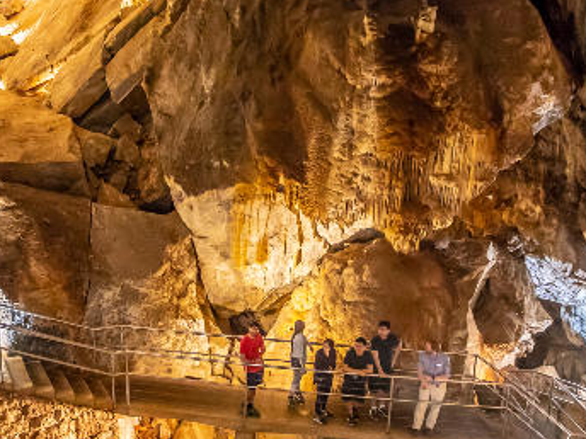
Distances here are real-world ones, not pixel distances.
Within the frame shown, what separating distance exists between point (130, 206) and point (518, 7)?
20.6ft

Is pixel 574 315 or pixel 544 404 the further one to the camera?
pixel 574 315

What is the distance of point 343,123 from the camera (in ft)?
29.9

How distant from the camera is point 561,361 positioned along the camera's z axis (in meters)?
14.9

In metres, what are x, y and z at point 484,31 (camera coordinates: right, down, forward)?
(2.37, -2.37, 9.21)

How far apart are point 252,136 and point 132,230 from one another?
96.4 inches

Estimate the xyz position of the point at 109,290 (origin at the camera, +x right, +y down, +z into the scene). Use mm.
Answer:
(-2714, 1044, 10014)

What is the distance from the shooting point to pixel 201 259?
10.8m

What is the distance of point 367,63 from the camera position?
8.82m

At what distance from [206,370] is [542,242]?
5.43 metres

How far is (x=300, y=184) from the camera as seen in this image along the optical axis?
947 centimetres

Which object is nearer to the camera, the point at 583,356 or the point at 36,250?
the point at 36,250

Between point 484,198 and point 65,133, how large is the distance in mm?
6724

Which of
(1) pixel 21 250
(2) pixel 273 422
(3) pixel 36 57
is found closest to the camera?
(2) pixel 273 422

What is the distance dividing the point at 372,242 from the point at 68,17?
354 inches

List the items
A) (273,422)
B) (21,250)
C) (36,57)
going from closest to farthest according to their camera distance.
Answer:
(273,422) < (21,250) < (36,57)

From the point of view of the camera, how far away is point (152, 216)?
10.7 meters

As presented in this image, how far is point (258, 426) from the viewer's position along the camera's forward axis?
786 cm

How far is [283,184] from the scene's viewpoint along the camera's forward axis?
9.56 metres

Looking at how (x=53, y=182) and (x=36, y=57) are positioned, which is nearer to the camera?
(x=53, y=182)

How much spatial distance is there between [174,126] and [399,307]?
168 inches

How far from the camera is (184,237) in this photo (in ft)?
35.2

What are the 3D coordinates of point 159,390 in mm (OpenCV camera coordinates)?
(-1624, 2070, 8233)
